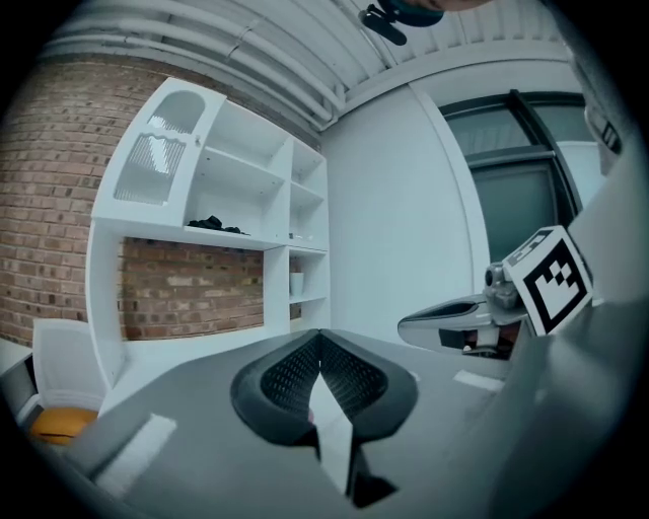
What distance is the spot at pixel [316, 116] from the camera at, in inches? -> It's about 45.7 in away.
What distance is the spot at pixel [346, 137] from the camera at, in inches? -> It's about 49.4 in away.
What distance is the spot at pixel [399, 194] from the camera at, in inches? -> It's about 36.8 in away.
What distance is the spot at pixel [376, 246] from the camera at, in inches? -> It's about 40.3 in away.
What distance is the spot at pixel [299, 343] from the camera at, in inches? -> It's about 3.4 in away.
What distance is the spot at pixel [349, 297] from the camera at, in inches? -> It's about 44.7 in away.
